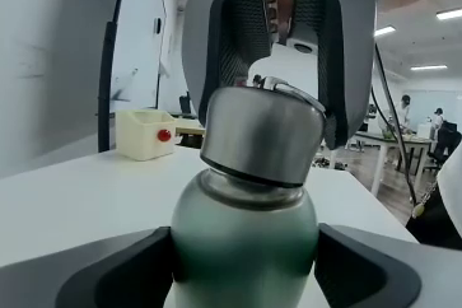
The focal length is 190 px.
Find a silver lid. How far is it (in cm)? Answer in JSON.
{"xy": [261, 136], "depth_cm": 7.0}
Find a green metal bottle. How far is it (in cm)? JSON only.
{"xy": [242, 274], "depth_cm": 7.1}
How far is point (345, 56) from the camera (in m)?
0.08
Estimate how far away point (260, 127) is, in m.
0.07
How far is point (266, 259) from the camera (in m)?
0.07
